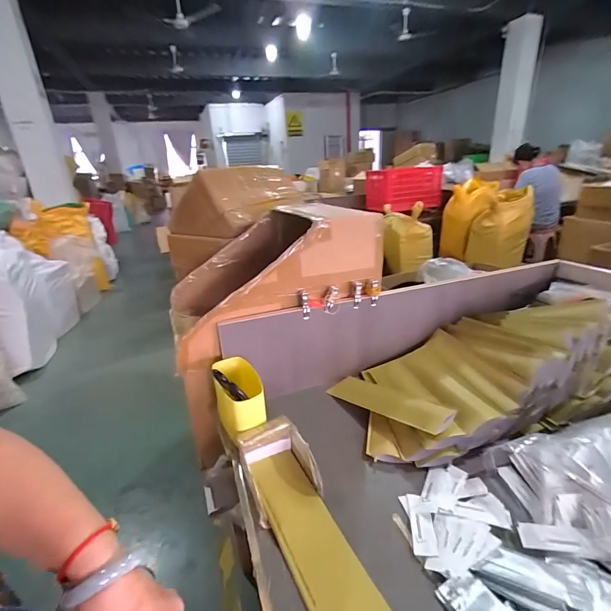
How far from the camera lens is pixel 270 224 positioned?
992 mm

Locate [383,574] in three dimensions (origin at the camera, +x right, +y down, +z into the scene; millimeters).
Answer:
(99, 340, 429)

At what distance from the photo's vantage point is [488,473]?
21.67 inches

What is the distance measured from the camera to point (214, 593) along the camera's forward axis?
3.285ft

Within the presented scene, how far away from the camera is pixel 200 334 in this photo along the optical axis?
679 mm

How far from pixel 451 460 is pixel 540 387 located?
8.46 inches

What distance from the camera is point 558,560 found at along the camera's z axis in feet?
1.41

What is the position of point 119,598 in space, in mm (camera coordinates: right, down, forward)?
(-149, 235, 271)

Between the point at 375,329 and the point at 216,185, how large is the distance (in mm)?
677

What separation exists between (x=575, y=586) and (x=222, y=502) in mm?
564

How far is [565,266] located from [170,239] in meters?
1.24

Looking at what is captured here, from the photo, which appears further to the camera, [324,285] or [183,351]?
[324,285]

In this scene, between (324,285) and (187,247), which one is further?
(187,247)

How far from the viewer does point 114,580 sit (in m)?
0.28

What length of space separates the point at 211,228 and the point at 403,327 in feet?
2.22

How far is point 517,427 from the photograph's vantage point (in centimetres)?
63.0

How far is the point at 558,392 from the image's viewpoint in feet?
2.00

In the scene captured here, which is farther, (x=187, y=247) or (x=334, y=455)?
(x=187, y=247)

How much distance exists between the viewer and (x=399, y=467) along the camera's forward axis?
577mm

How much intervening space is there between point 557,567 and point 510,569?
0.211ft

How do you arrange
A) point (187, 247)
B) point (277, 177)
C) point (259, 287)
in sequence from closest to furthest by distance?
point (259, 287), point (187, 247), point (277, 177)

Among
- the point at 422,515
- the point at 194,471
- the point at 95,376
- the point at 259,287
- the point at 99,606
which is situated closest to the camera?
the point at 99,606

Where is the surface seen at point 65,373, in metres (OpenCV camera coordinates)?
(-1.582, 0.448, 2.228)
